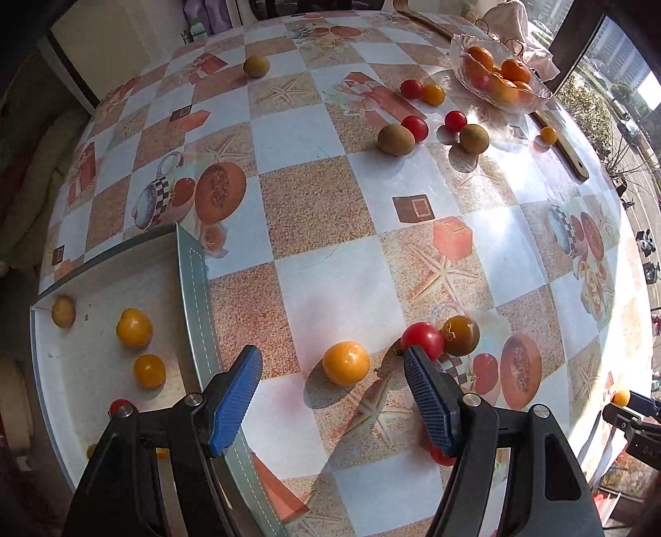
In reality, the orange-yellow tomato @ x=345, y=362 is 2 centimeters wide.
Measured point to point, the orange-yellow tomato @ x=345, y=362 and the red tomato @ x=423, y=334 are 4 centimeters apart.
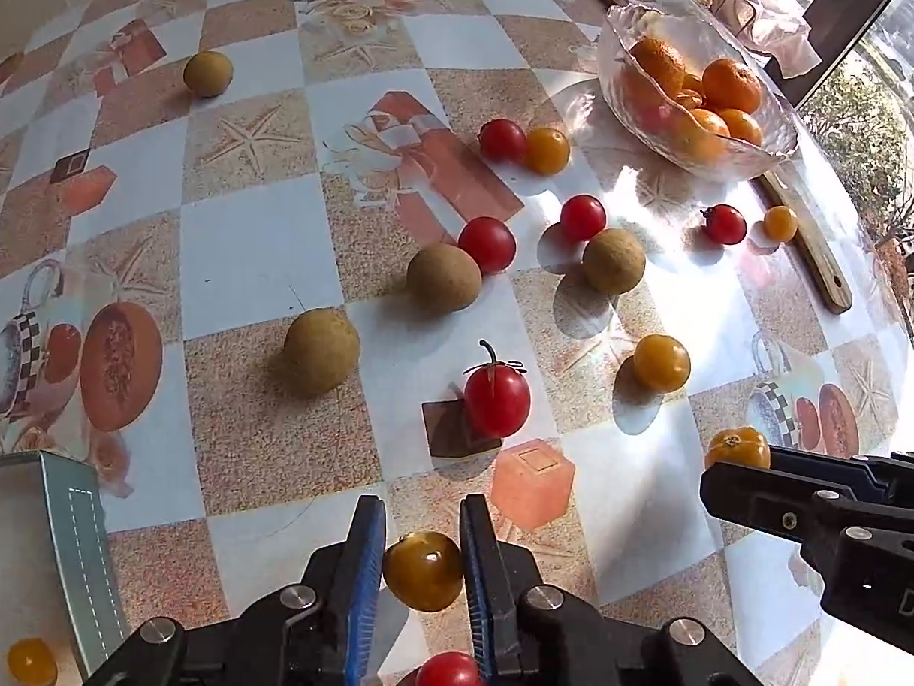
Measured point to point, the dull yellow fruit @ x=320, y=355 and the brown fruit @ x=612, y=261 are 11 centimeters apart.
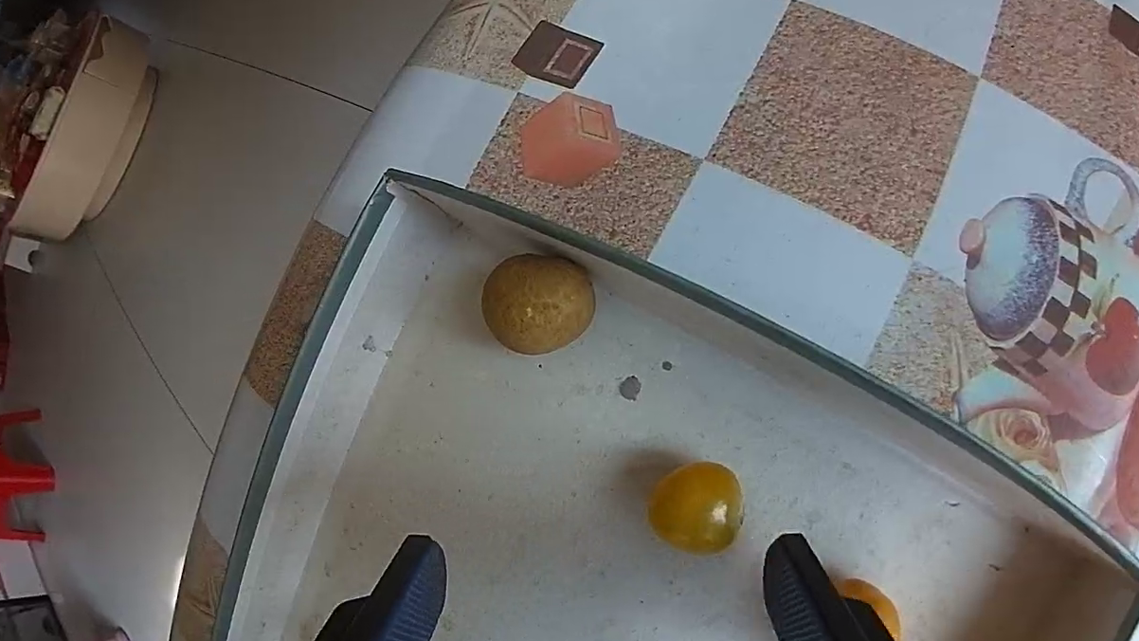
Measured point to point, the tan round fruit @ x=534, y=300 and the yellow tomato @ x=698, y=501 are 6 centimeters apart.
